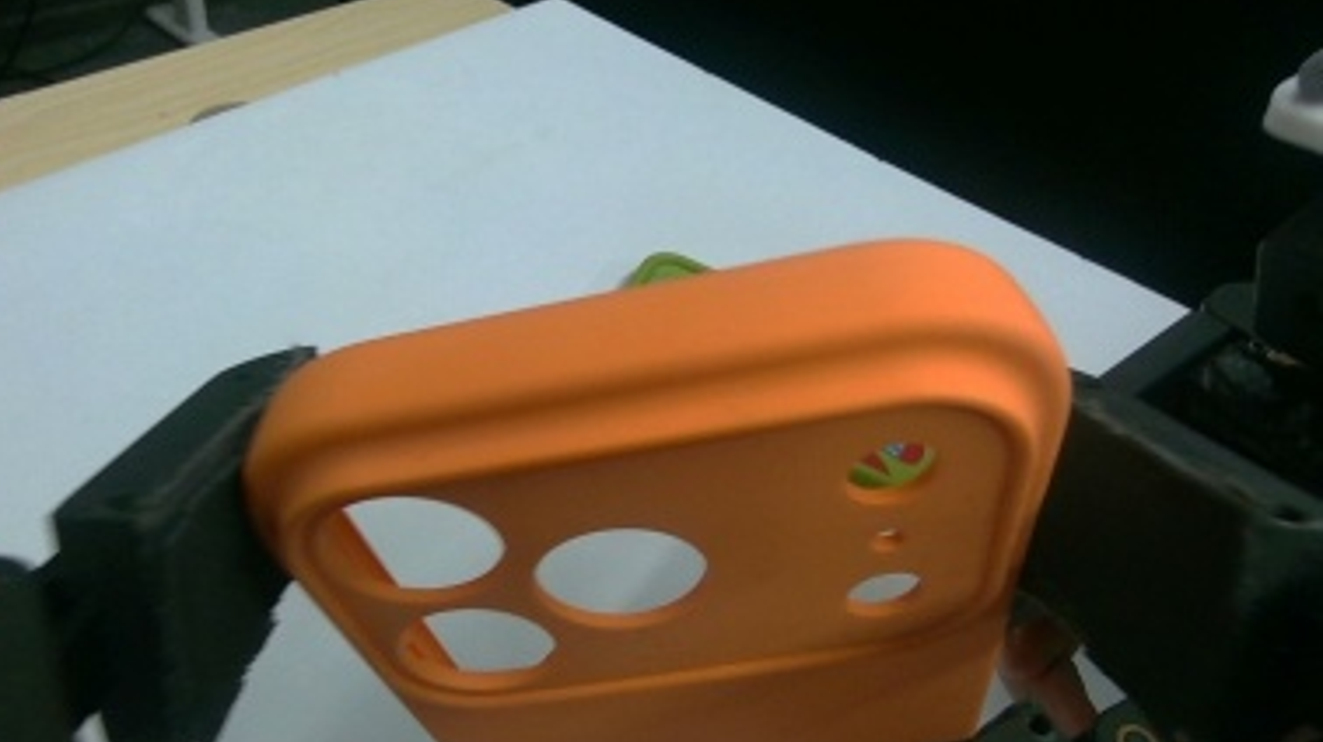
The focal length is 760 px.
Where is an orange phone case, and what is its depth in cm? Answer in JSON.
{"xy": [789, 414], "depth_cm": 6.2}
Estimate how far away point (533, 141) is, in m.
0.40
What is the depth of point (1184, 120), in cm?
64.7
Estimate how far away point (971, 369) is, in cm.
6.2
